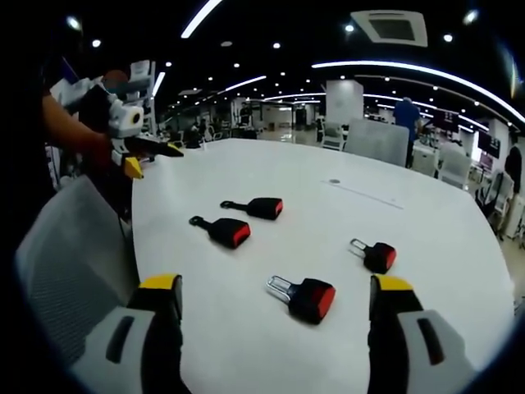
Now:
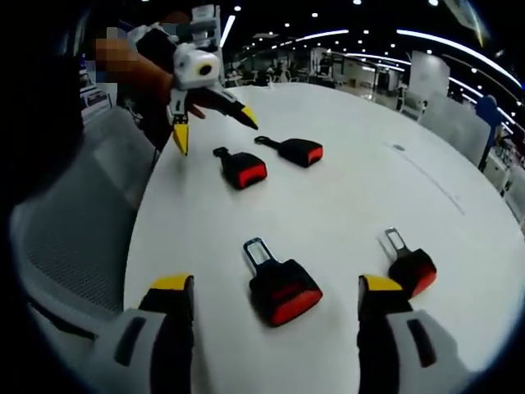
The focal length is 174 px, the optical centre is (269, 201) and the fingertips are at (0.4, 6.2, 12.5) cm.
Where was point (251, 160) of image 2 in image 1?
[235, 223]
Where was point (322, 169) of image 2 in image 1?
[287, 217]
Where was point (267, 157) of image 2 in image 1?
[243, 218]
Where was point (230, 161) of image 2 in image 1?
[214, 227]
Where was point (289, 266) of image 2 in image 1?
[308, 281]
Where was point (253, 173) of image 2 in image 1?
[242, 233]
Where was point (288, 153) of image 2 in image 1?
[256, 212]
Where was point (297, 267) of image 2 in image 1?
[313, 280]
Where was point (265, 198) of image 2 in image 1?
[258, 249]
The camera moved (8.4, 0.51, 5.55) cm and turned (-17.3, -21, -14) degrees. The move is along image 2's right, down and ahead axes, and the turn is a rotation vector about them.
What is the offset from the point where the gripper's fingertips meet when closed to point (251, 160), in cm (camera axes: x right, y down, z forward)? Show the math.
Match in image 1: (235, 223)
Lens distortion: small
Corrected for the turn = (235, 223) rotated by (17.3, 21, 14) degrees = (302, 169)
Parallax in x = 302 - 251 = 51 px
Pixels from centre = 302 - 269 = 33 px
Depth = (focal length * move right - pixels from centre * move ahead) / parallax = (174 * 8.4 - 33 * 5.55) / 51 = (1461.6 - 183.15) / 51 = 1278.45 / 51 = 25.1 cm
Right of the camera = (x - centre x) * depth / focal length = (251 - 269) * 25.1 / 174 = -2.6 cm
Down from the camera = (y - centre y) * depth / focal length = (160 - 201) * 25.1 / 174 = -5.9 cm
Offset = (right, down, depth) - fingertips = (-2.6, -5.9, 25.1) - (0.4, 6.2, 12.5) = (-3.0, -12.1, 12.6) cm
Between the fingers? no
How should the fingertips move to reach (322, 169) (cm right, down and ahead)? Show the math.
Match in image 1: (287, 217)
Lens distortion: too large to triangulate
Depth by eye ≈ 27.7 cm
Right of the camera ≈ 9.0 cm
Down from the camera ≈ -5.3 cm
Offset = (right, down, depth) - fingertips = (9.0, -5.3, 27.7) - (0.4, 6.2, 12.5) = (8.6, -11.5, 15.2) cm
Between the fingers? no
